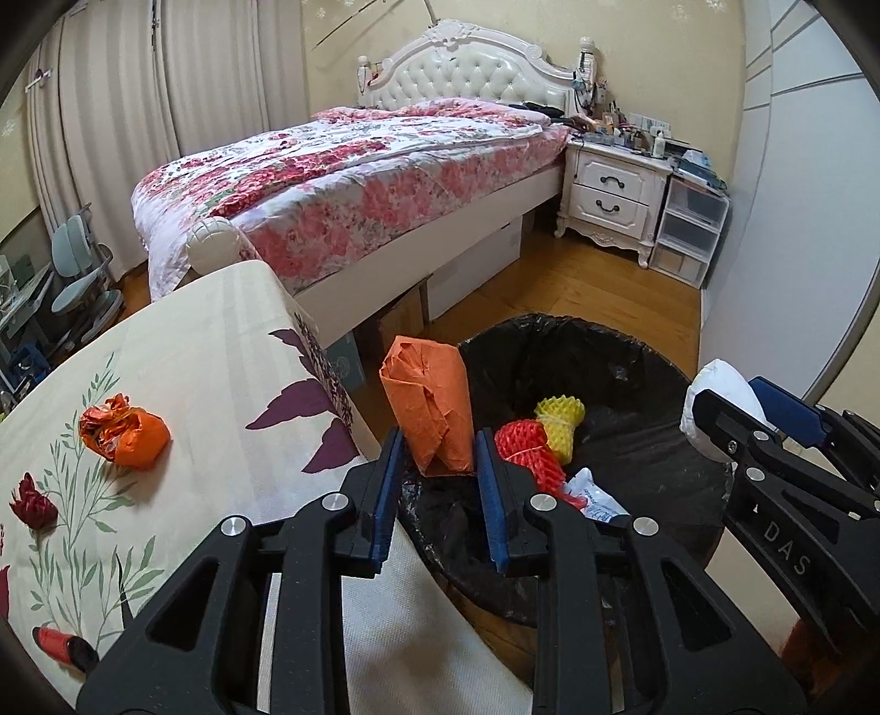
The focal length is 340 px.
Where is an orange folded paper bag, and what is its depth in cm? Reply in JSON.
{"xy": [428, 412], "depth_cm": 11.3}
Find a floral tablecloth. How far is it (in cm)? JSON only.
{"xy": [220, 357], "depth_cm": 19.6}
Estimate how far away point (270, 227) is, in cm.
51.3
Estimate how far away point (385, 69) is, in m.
1.917
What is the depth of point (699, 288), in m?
1.356
